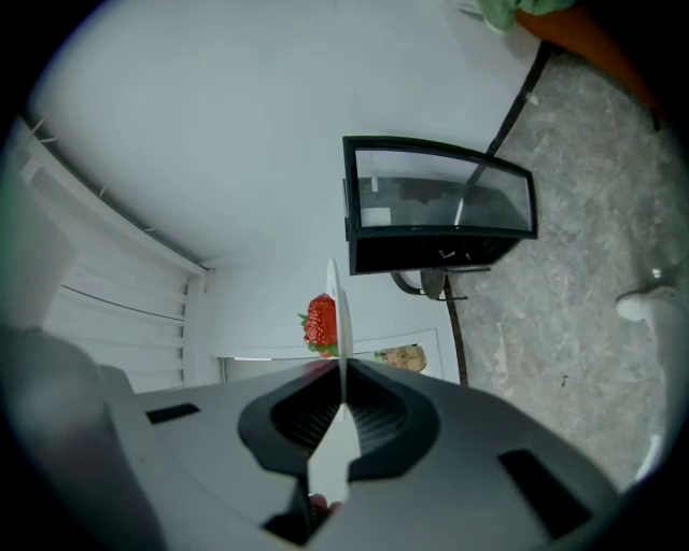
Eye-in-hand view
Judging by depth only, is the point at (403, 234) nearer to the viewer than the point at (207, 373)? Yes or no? Yes.
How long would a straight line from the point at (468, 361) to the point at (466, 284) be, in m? 0.8
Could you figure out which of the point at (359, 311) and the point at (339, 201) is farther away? point at (359, 311)
